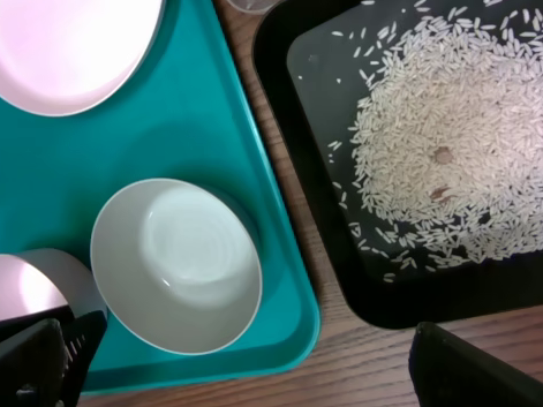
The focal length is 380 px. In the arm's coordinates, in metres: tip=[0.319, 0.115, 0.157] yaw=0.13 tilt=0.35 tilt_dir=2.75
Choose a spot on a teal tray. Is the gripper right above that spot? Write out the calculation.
Teal tray: at (27, 170)
Going straight down, the gripper lands at: (307, 204)
Error right in the picture ≈ -0.240 m
Error up in the picture ≈ 0.004 m
Picture right, in the arm's axes = (cos(yaw), sin(yaw)) = (cos(0.13), sin(0.13)) = (0.992, 0.130)
Picture up, in the arm's axes = (-sin(yaw), cos(yaw)) = (-0.130, 0.992)
Move = error right · picture right + error up · picture up = -0.240 · (0.992, 0.130) + 0.004 · (-0.130, 0.992) = (-0.239, -0.027) m
Target = tip + move = (0.319, 0.115) + (-0.239, -0.027) = (0.080, 0.088) m
Distance to move = √((-0.239)² + (-0.027)²) = 0.241 m
Lined up (within 0.02 m)? 0.241 ≥ 0.02, so no
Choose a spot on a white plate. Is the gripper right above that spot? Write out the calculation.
White plate: at (55, 50)
Going straight down, the gripper lands at: (307, 204)
Error right in the picture ≈ -0.191 m
Error up in the picture ≈ 0.098 m
Picture right, in the arm's axes = (cos(yaw), sin(yaw)) = (cos(0.13), sin(0.13)) = (0.992, 0.130)
Picture up, in the arm's axes = (-sin(yaw), cos(yaw)) = (-0.130, 0.992)
Move = error right · picture right + error up · picture up = -0.191 · (0.992, 0.130) + 0.098 · (-0.130, 0.992) = (-0.202, 0.072) m
Target = tip + move = (0.319, 0.115) + (-0.202, 0.072) = (0.117, 0.187) m
Distance to move = √((-0.202)² + 0.072²) = 0.214 m
Lined up (within 0.02 m)? 0.214 ≥ 0.02, so no
